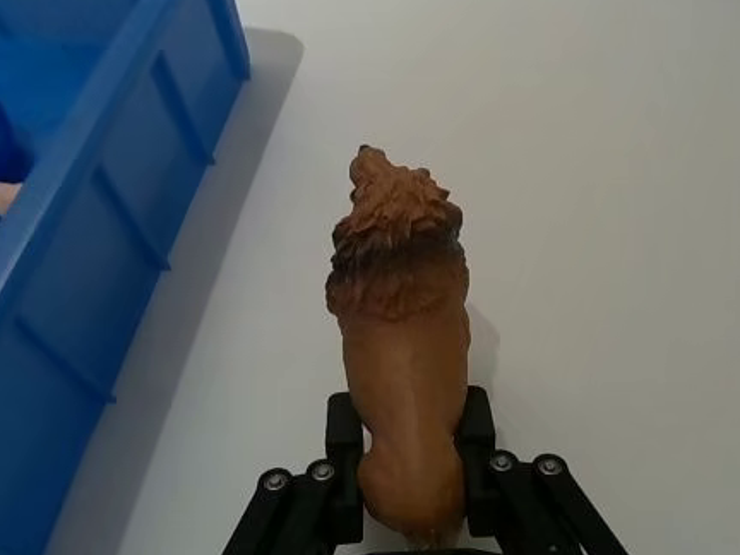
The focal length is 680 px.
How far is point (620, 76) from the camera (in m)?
0.267
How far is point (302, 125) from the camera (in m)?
0.262
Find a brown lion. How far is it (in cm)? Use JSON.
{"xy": [399, 328], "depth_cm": 16.1}
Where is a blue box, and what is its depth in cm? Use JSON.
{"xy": [101, 225], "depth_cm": 18.4}
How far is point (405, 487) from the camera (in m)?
0.147
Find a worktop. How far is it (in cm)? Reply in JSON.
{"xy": [699, 88], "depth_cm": 26.1}
